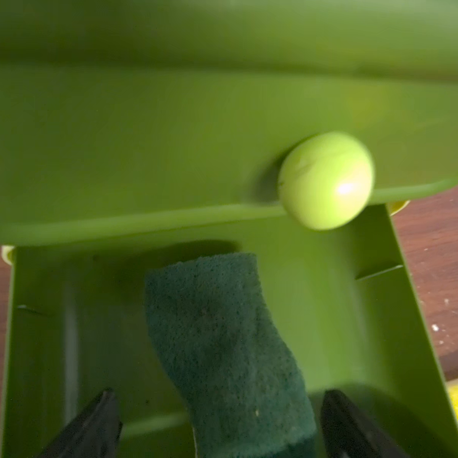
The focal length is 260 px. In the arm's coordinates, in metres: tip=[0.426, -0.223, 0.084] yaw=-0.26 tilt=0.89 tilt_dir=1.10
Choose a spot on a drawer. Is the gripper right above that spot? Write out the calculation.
Drawer: at (368, 317)
Where the gripper would land: (203, 382)
Offset right in the picture: about 0.113 m
Offset up in the picture: about 0.032 m
Picture right, in the arm's axes = (cos(yaw), sin(yaw)) = (cos(-0.26), sin(-0.26)) = (0.966, -0.257)
Picture up, in the arm's axes = (-sin(yaw), cos(yaw)) = (0.257, 0.966)
Move = offset right * picture right + offset up * picture up = 0.113 * (0.966, -0.257) + 0.032 * (0.257, 0.966) = (0.117, 0.002) m
Target = tip + move = (0.426, -0.223) + (0.117, 0.002) = (0.543, -0.221) m
Distance to move = sqrt(0.117^2 + 0.002^2) = 0.117 m
Lined up (within 0.02 m)? 0.117 >= 0.02, so no
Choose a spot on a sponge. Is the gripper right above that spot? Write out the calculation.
Sponge: at (221, 336)
Where the gripper would land: (203, 382)
Offset right in the picture: about 0.007 m
Offset up in the picture: about 0.019 m
Picture right, in the arm's axes = (cos(yaw), sin(yaw)) = (cos(-0.26), sin(-0.26)) = (0.966, -0.257)
Picture up, in the arm's axes = (-sin(yaw), cos(yaw)) = (0.257, 0.966)
Move = offset right * picture right + offset up * picture up = 0.007 * (0.966, -0.257) + 0.019 * (0.257, 0.966) = (0.012, 0.017) m
Target = tip + move = (0.426, -0.223) + (0.012, 0.017) = (0.438, -0.206) m
Distance to move = sqrt(0.012^2 + 0.017^2) = 0.021 m
Lined up (within 0.02 m)? 0.021 >= 0.02, so no
